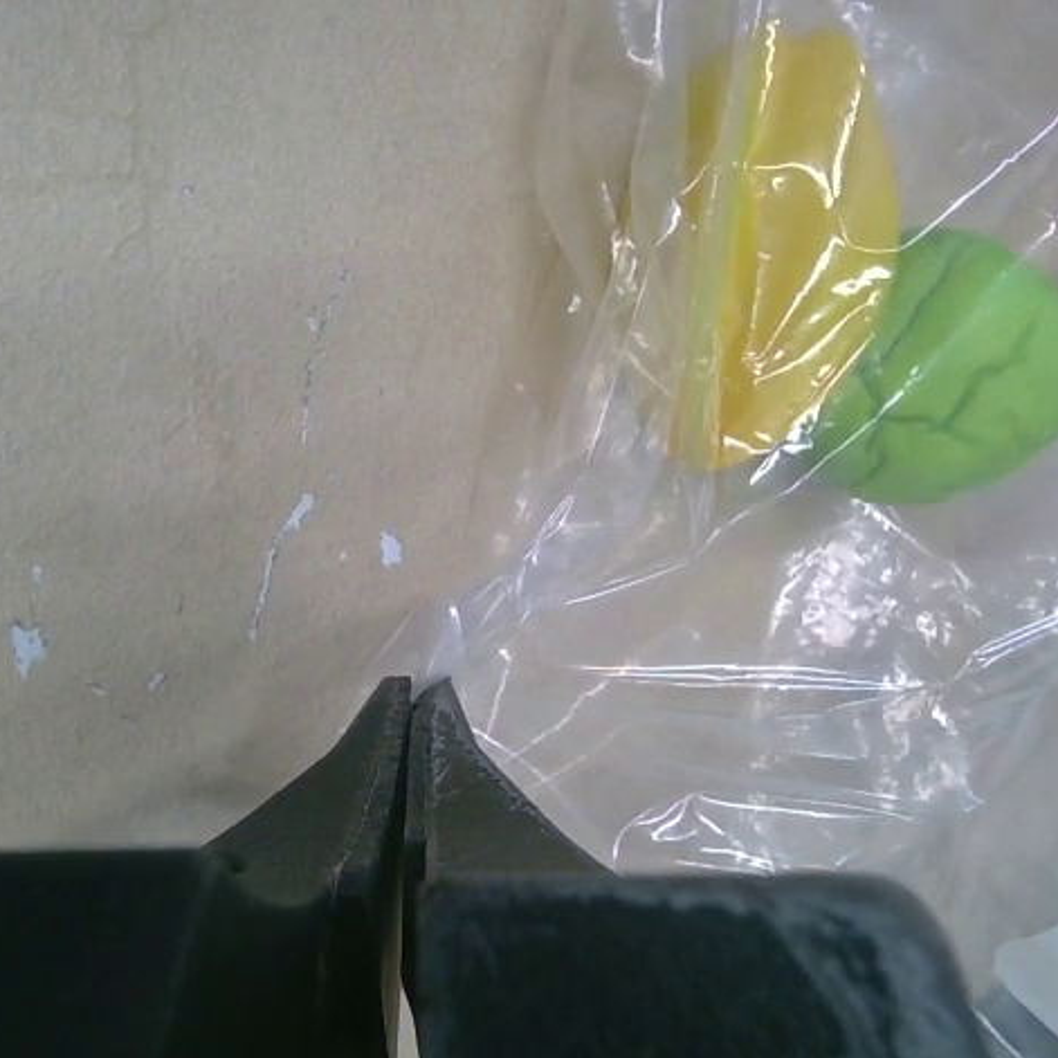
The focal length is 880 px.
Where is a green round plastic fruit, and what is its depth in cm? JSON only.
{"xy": [969, 380], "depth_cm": 21.8}
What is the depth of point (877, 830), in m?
0.30
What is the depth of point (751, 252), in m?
0.19
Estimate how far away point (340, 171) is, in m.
0.17
